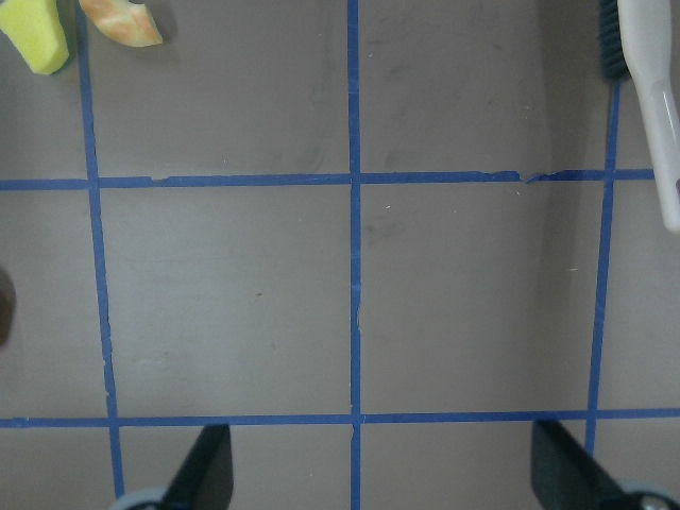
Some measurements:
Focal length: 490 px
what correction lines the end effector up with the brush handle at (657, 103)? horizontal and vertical right: 9.4 inches, up: 6.2 inches
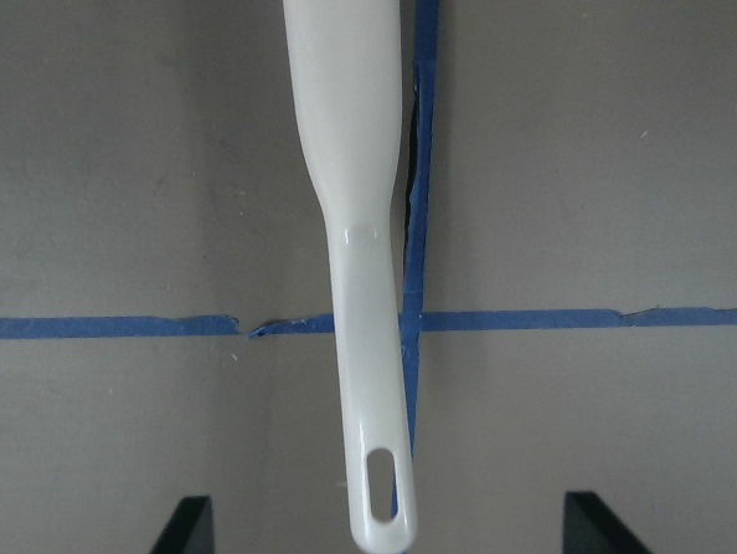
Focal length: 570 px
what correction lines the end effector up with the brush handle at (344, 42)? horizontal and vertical left: 0.5 inches, up: 5.5 inches
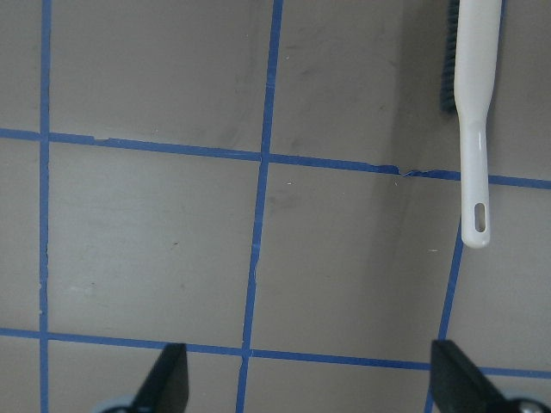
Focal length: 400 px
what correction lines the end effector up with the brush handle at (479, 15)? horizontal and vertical right: 6.9 inches, up: 8.6 inches
